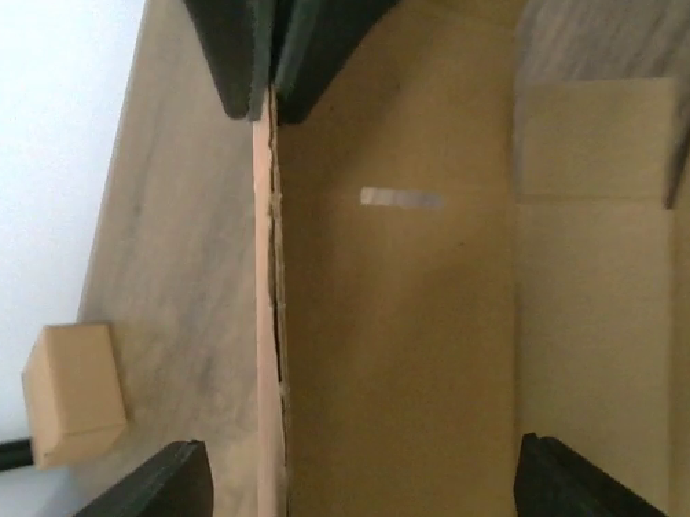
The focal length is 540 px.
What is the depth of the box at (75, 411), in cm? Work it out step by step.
Physical size ≈ 13.5 cm
Endpoints: (63, 327), (83, 459)
Apparent size = √((83 − 63)² + (459 − 327)²) = 134 px
Depth = focal length × physical size ÷ apparent size = 540 × 13.5 ÷ 134 = 54.4 cm
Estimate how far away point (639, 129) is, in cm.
18.4
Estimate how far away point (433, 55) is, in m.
0.160
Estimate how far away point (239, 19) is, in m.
0.063
